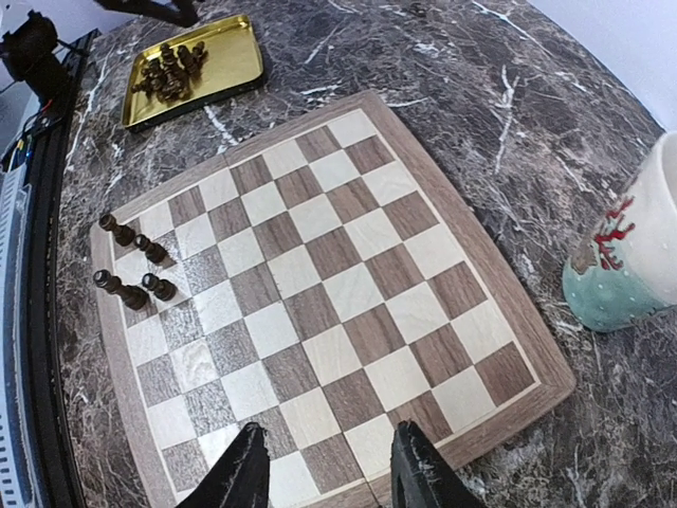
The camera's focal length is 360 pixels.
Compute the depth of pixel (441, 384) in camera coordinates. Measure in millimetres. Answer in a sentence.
Pixel (441, 384) lies at roughly 199 millimetres from the camera.
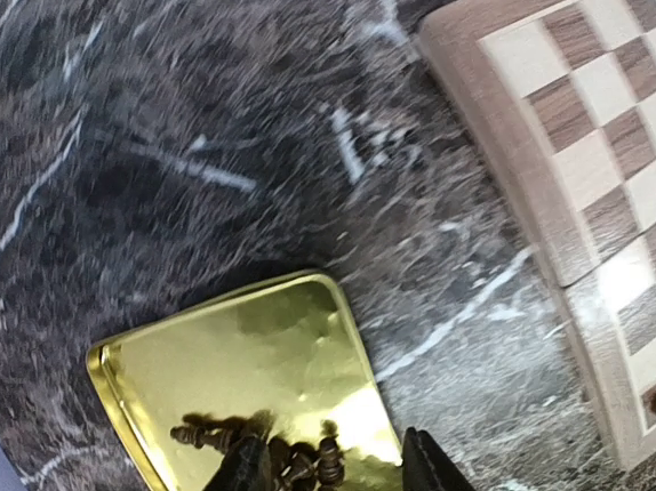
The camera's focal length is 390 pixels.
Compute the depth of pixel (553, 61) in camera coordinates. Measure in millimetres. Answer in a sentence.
Pixel (553, 61) lies at roughly 150 millimetres from the camera.
